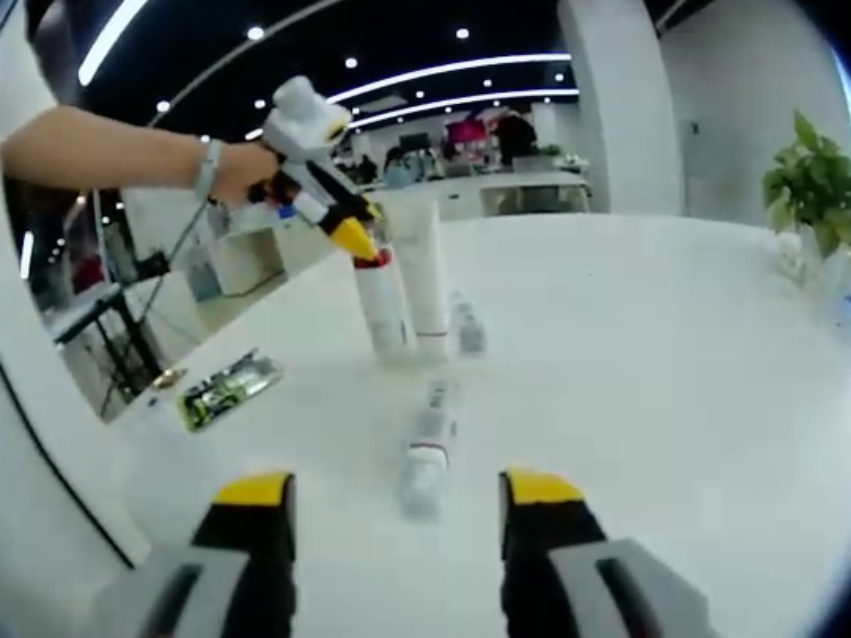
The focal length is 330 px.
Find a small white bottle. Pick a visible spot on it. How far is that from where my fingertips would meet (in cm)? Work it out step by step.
Where the fingertips would meet: pixel (426, 463), depth ≈ 12.8 cm
Small white bottle: pixel (430, 450), depth ≈ 22.6 cm
Ahead = object depth − fingertip depth = 22.6 − 12.8 = 9.8 cm
Right of the fingertips ≈ 1.1 cm
Down from the fingertips ≈ 3.2 cm
Straight-line distance = √(ahead² + right² + down²) = √(9.8² + 1.1² + 3.2²) = 10.4 cm
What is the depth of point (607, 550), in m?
0.049
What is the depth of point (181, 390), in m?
0.436
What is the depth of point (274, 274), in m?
3.838
